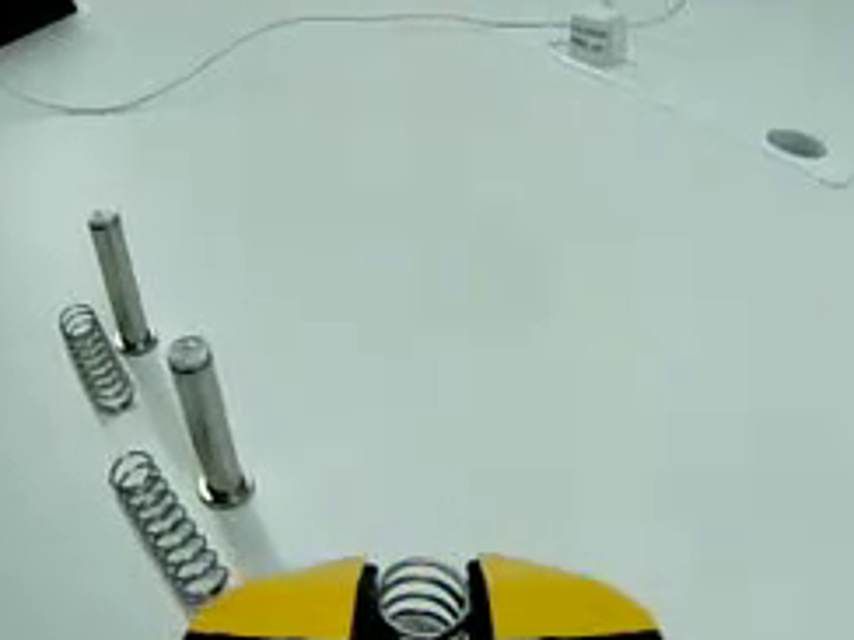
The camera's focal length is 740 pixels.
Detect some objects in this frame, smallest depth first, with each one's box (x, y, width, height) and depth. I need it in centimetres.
silver metal pin: [168, 336, 88, 171]; 17.6 cm
silver metal pin: [88, 210, 70, 147]; 23.1 cm
white power adapter: [567, 7, 63, 59]; 50.5 cm

